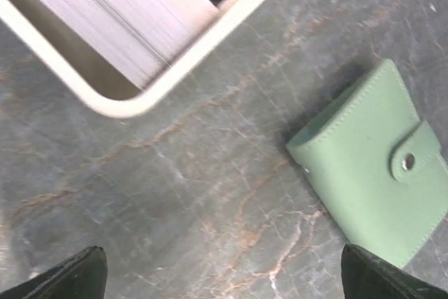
The remaining forward travel before the fingers are even with the sage-green card holder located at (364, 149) is 3 in.
The separation between the fingertips and the white tray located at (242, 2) measures 4 in.
The arm's lateral step to align the jaws with the sage-green card holder is 3 in to the right.
